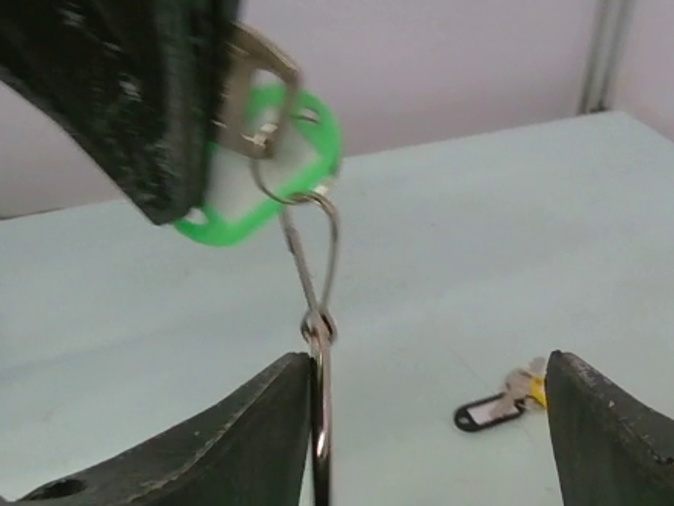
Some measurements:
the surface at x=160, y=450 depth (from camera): 9.4 cm
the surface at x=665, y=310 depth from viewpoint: 48.5 cm
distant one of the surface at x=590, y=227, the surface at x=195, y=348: The surface at x=590, y=227
